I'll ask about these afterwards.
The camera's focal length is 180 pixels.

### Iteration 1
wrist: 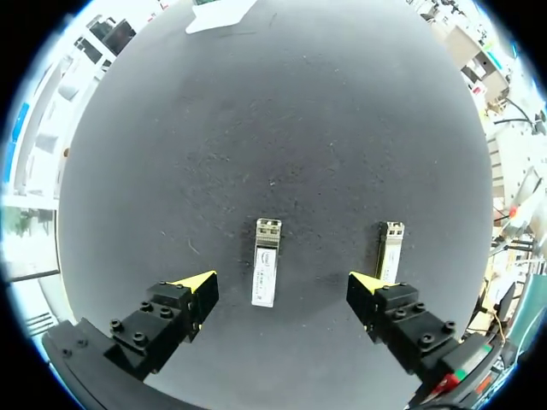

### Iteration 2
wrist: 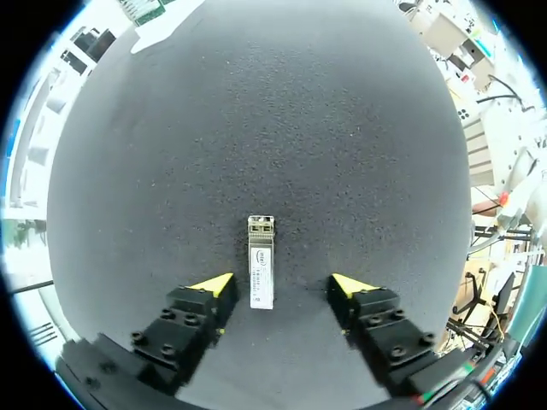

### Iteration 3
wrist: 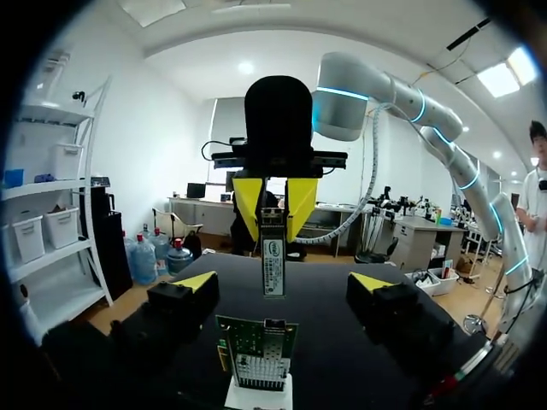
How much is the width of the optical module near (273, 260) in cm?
1.4
